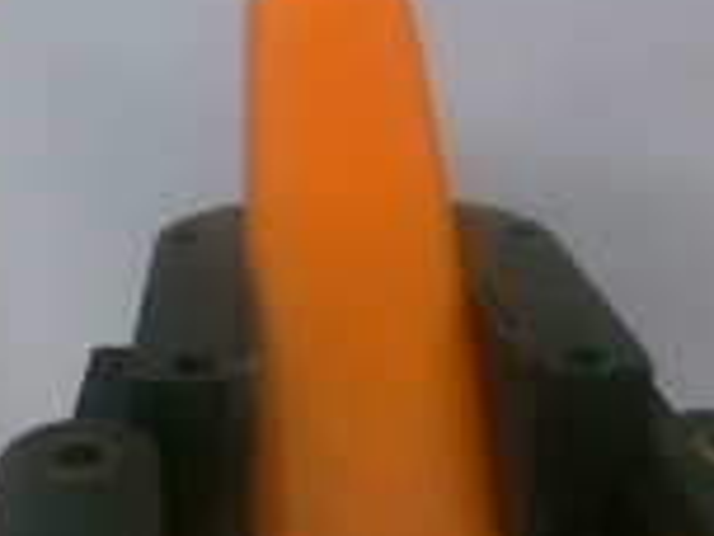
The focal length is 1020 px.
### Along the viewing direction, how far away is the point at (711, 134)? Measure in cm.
About 21.2 cm

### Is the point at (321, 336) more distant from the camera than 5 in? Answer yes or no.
No

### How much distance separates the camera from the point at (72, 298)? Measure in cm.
About 19.7 cm

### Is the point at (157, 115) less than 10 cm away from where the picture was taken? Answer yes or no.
No

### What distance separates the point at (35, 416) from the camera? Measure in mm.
About 181 mm

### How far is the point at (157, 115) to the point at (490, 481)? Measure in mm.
About 163 mm

